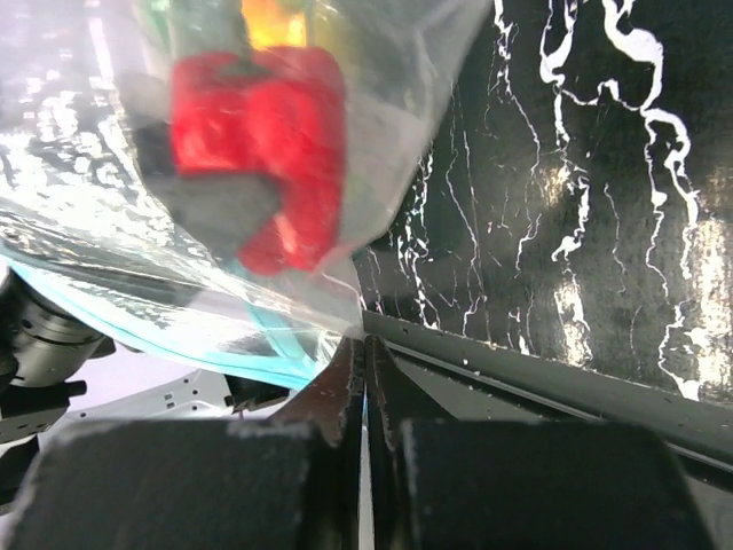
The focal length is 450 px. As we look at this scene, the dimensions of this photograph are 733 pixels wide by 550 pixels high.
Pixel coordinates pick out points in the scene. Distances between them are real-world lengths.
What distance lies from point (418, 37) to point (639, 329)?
0.728 ft

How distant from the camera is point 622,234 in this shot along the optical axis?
0.765 feet

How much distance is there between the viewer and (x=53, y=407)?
0.273 meters

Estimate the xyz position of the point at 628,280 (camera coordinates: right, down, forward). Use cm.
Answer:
(13.7, 0.0, 23.7)

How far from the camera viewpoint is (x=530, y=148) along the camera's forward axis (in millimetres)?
269

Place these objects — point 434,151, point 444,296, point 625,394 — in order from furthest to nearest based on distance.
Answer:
point 444,296 > point 434,151 > point 625,394

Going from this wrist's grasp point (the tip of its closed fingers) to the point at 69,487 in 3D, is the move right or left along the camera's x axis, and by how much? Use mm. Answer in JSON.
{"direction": "left", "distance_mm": 19}

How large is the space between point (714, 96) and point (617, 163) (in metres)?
0.048

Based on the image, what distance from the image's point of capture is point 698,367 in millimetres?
217

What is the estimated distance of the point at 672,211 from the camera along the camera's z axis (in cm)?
21.0

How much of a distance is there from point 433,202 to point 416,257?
59 millimetres

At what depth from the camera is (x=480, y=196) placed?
0.314 m

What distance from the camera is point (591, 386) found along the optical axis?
0.274m

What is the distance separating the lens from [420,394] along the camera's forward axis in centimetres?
9.2

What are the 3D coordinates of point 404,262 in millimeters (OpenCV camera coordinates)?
(31, -16, 416)

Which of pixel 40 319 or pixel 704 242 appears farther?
pixel 40 319

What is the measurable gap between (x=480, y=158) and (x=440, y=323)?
150 mm

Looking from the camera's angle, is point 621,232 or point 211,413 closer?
point 621,232

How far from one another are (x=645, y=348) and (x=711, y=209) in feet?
0.264

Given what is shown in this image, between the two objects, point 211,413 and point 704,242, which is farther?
point 211,413

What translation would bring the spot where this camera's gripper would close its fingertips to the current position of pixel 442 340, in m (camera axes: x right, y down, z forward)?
(0.065, 0.034, 0.247)

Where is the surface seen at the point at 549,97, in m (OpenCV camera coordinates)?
(0.100, -0.102, 0.249)

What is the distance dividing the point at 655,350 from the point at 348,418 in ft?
0.717

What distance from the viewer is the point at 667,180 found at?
208 millimetres

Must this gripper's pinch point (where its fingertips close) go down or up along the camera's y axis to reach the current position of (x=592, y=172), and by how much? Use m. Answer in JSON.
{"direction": "up", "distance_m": 0.077}

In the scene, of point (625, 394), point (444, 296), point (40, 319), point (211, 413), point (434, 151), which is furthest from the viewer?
point (211, 413)

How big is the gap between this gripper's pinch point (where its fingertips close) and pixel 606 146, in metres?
0.171
